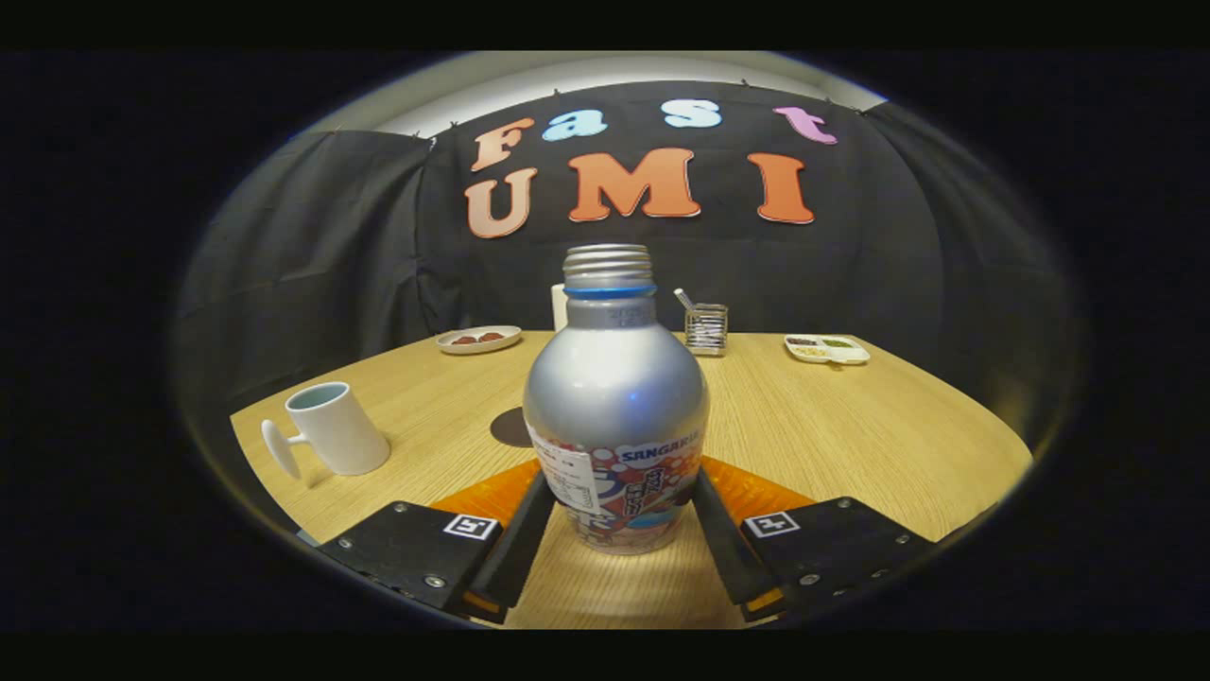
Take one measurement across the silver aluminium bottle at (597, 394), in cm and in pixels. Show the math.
Physical size: about 6.3 cm
Edge pixels: (526, 382), (707, 413)
Apparent size = sqrt((707 - 526)^2 + (413 - 382)^2) = 184 px
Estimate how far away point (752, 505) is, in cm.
9.2
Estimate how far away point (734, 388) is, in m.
0.406
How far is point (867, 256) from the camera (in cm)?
68.8
